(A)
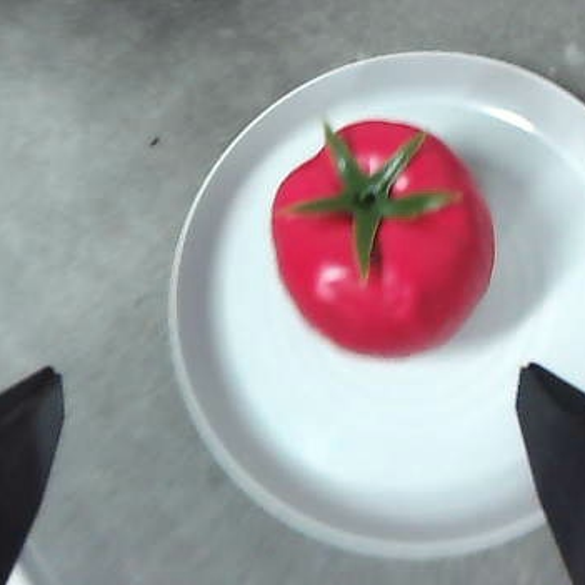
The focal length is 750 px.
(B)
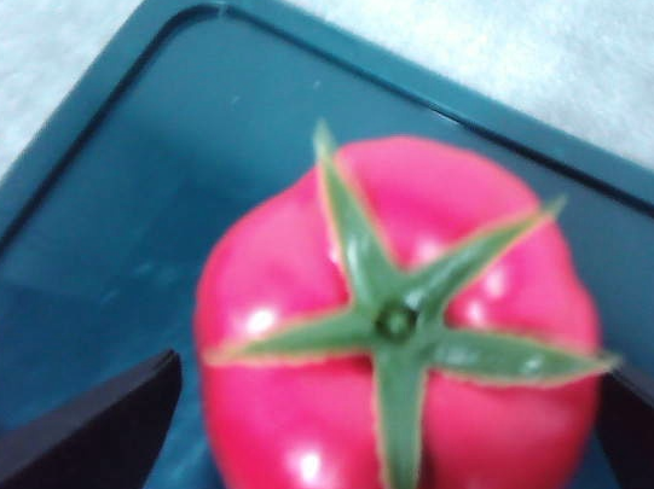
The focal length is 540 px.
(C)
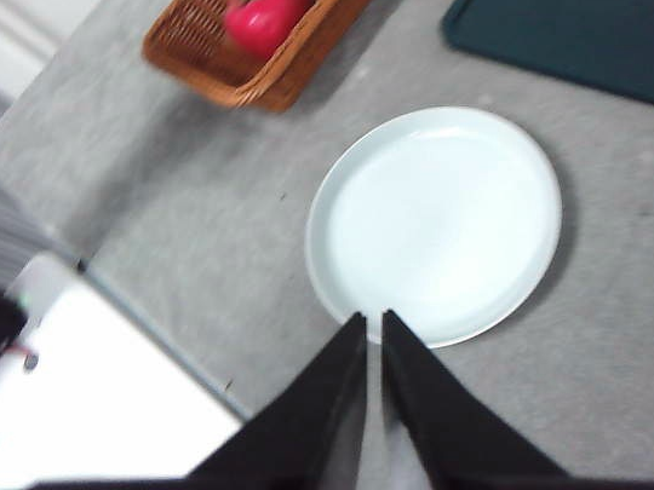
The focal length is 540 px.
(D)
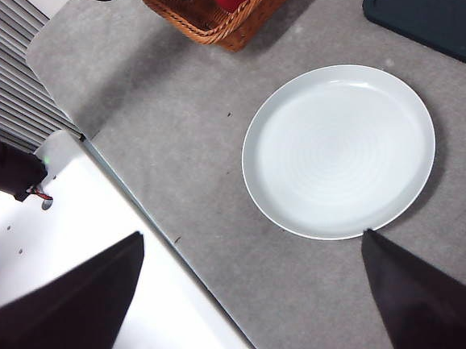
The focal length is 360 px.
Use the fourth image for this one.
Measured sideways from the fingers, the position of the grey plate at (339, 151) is 8.6 cm right.
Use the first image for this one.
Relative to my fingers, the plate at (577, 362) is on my right.
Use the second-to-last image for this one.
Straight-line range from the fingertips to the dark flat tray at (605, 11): 38.3 cm.
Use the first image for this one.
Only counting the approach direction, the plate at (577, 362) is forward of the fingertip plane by 12.4 cm.
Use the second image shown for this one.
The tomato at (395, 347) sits 8.0 cm from the camera.
